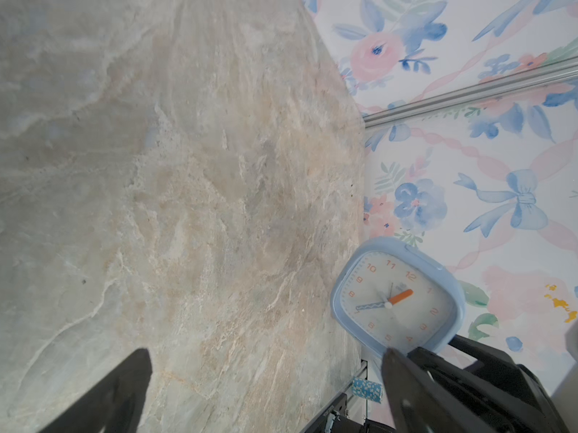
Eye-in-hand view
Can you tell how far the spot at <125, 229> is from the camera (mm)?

179 millimetres

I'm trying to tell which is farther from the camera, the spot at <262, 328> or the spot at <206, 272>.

the spot at <262, 328>

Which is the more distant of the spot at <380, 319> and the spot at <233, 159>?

the spot at <233, 159>

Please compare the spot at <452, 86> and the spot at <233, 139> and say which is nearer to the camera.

the spot at <233, 139>

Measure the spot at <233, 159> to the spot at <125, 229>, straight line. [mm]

144 millimetres

